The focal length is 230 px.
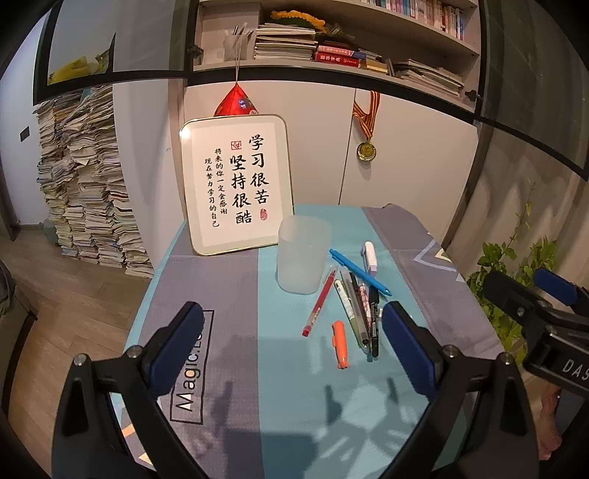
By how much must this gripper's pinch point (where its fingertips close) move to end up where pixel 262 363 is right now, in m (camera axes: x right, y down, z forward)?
(-0.039, 0.110, 0.105)

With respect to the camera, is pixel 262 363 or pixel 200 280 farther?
pixel 200 280

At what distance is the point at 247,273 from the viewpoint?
1.168ft

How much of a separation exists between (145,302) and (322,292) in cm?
27.4

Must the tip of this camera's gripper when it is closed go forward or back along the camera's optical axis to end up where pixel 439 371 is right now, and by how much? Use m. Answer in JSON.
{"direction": "back", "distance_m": 0.073}

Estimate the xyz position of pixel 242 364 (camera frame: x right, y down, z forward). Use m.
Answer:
(-0.063, 0.146, 0.231)

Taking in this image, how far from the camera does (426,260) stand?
0.408m

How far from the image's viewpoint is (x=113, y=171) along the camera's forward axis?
652 millimetres

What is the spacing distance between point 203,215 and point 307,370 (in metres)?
0.289

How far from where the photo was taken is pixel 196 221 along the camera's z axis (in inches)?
14.09

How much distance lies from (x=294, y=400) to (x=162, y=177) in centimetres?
71.0

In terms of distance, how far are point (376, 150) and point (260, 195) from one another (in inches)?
17.27

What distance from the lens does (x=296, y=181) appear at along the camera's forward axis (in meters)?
0.719

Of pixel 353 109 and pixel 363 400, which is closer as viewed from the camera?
pixel 363 400

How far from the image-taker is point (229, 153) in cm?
35.5

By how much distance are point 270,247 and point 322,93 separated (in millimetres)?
474

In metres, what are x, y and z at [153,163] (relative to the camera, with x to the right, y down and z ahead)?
(-0.456, -0.245, 0.589)

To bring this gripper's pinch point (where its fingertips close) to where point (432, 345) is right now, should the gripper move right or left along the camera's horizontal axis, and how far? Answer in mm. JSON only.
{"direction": "right", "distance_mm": 54}

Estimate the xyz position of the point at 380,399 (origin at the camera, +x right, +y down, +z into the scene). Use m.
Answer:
(0.097, 0.183, 0.200)

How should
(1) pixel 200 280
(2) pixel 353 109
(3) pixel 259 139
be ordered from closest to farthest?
(1) pixel 200 280 < (3) pixel 259 139 < (2) pixel 353 109

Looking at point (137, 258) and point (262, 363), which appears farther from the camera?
point (137, 258)

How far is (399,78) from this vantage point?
59.4 cm

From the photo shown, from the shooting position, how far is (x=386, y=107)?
22.38 inches

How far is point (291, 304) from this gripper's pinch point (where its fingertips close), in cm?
19.3

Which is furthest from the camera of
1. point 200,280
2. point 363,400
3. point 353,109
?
point 353,109

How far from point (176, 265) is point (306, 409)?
30.0cm

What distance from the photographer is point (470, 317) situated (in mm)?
289
